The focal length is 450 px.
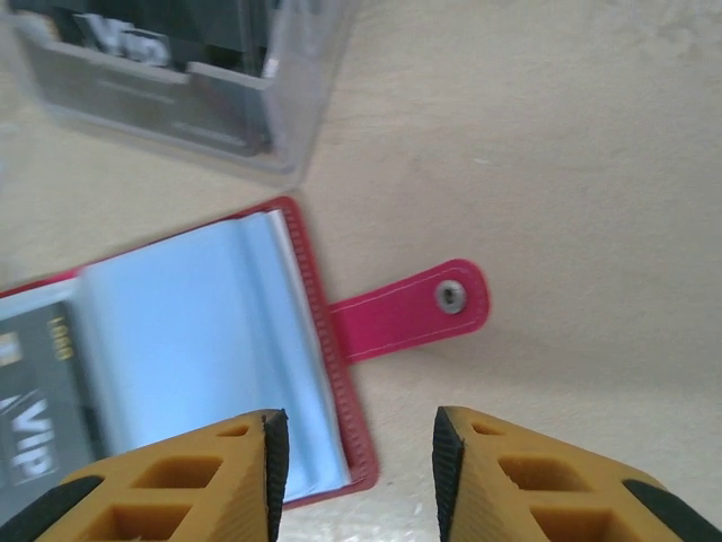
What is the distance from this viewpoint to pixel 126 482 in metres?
0.063

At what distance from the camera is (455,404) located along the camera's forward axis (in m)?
0.151

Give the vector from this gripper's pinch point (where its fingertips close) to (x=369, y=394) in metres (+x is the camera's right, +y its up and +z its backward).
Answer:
(0.003, -0.010, -0.061)

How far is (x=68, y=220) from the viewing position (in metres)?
0.172

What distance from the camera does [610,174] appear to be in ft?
0.493

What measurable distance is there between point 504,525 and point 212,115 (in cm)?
13.9

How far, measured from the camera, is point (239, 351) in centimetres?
16.0

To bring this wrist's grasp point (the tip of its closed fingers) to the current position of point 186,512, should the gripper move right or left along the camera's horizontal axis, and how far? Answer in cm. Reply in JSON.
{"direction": "left", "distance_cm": 2.3}

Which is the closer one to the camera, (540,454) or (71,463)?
(540,454)

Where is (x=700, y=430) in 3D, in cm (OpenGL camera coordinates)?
(11.0, -5.2, -14.2)

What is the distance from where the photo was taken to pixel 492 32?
0.158 metres

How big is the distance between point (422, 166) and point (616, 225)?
6.8cm

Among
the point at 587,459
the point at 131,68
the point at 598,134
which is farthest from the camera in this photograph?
the point at 598,134

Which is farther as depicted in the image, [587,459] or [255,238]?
[255,238]

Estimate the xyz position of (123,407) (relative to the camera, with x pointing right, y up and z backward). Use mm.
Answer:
(-87, -51, -163)

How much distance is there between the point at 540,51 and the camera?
0.156 meters

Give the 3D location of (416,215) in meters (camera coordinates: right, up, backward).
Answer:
(0.021, 0.019, -0.157)

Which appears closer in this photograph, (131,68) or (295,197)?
(131,68)

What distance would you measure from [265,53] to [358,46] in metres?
0.050

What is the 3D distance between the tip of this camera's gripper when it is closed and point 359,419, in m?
0.062

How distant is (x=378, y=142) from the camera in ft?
0.526

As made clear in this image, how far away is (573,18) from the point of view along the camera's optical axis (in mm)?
155

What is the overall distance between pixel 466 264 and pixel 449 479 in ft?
0.272

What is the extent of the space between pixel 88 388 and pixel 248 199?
0.090m

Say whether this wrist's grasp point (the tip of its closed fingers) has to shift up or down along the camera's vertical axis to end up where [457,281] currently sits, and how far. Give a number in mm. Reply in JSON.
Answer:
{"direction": "up", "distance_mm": 29}

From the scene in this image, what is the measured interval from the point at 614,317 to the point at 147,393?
16.6 cm

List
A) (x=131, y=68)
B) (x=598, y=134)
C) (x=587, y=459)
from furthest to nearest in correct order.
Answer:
(x=598, y=134) → (x=131, y=68) → (x=587, y=459)
